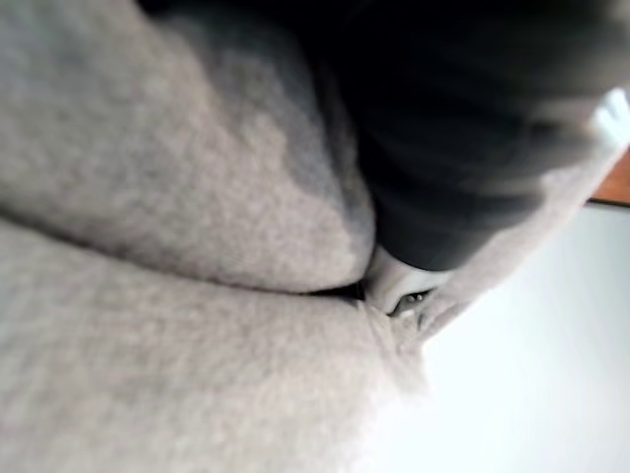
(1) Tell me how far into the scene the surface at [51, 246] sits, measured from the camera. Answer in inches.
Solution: 2.1 inches.
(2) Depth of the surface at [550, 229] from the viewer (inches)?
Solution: 3.2 inches.
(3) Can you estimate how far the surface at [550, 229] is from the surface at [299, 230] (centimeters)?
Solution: 6.9 centimeters.
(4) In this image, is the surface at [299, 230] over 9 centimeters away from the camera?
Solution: Nope.
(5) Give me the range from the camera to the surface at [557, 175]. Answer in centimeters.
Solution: 7.1 centimeters.
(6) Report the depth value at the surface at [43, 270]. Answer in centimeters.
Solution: 5.1 centimeters.
